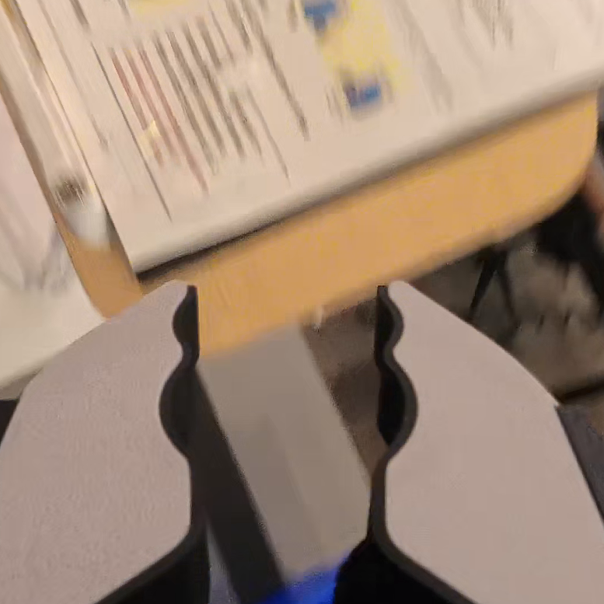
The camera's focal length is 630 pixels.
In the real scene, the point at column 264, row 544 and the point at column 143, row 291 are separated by 10.8 inches, point to point.
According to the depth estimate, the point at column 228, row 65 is 10.6 inches from the camera.
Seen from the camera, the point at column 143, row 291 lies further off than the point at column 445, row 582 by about 7.2 inches.
